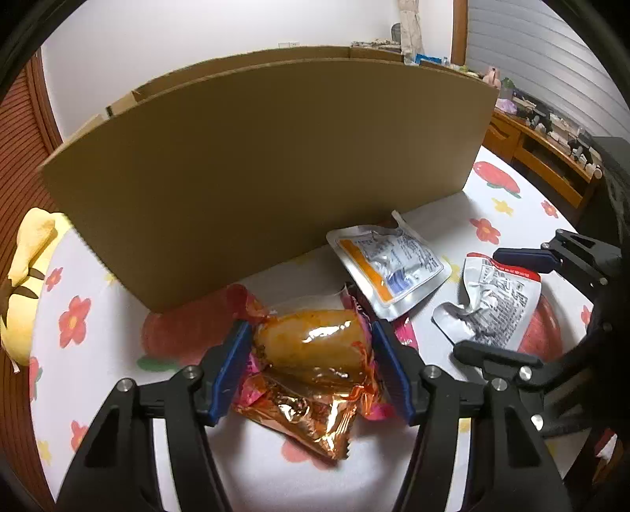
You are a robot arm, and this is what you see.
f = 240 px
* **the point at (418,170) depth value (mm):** 155
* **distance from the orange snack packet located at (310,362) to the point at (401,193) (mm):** 134
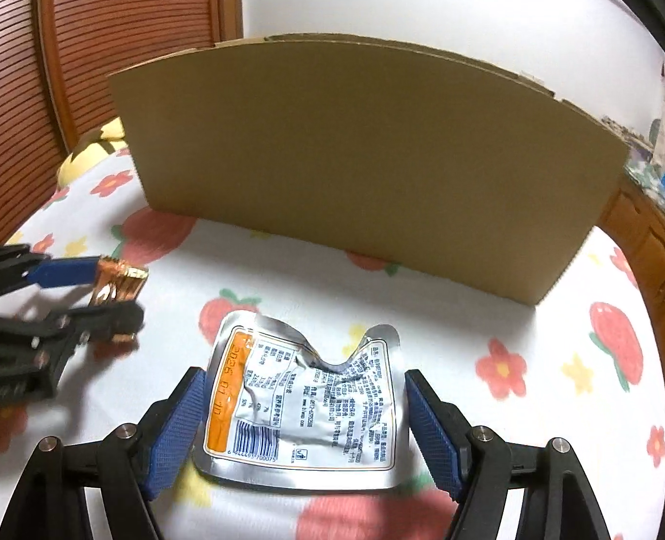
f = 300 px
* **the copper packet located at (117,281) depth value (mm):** 137
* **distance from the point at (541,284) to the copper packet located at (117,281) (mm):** 248
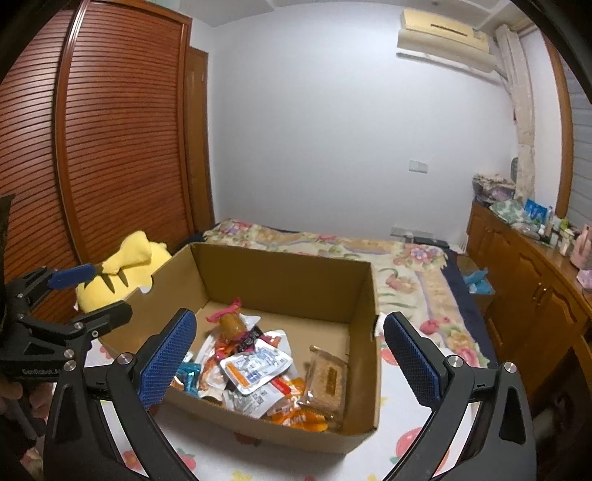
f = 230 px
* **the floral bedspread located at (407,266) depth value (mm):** 1041
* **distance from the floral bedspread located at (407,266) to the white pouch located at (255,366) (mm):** 1012
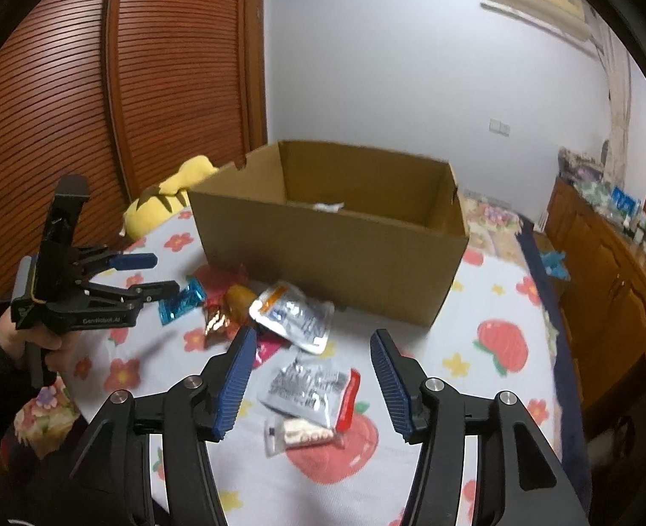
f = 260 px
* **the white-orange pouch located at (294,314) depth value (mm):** 263
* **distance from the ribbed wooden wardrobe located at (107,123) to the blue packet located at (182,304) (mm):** 794
